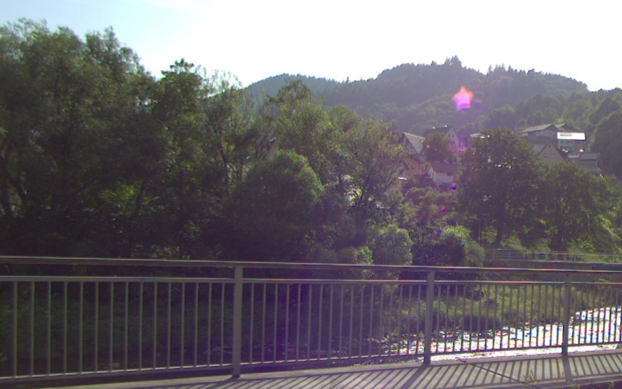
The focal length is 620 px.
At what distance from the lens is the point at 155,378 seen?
654 centimetres

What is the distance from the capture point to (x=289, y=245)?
4596 cm

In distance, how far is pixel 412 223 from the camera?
6110cm

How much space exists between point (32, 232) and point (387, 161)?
24876mm

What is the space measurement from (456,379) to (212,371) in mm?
2620

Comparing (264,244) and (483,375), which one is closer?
(483,375)

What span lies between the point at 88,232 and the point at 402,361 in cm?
3654

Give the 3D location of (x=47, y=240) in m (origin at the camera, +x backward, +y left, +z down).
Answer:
(-41.09, 15.55, 2.84)

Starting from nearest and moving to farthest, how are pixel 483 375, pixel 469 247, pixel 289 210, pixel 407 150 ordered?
pixel 483 375, pixel 289 210, pixel 407 150, pixel 469 247

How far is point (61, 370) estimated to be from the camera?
6.18 meters

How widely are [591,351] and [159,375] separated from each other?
577 centimetres

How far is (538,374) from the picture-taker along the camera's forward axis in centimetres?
682

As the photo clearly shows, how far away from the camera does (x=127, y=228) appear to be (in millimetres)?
40472

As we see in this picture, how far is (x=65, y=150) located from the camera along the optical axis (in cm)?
3957

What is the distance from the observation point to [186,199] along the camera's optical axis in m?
41.0

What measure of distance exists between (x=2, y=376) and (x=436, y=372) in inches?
165

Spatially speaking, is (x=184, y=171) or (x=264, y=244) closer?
(x=184, y=171)

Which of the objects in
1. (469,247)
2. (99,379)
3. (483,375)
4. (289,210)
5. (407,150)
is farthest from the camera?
(469,247)

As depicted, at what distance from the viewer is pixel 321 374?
6.66 meters

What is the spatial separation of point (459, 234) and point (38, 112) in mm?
35866

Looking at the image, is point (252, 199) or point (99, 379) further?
point (252, 199)

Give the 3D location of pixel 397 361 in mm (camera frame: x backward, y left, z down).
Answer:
(-7408, -1043, 1943)

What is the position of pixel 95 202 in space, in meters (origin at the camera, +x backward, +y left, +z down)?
(-50.95, 15.79, 0.79)
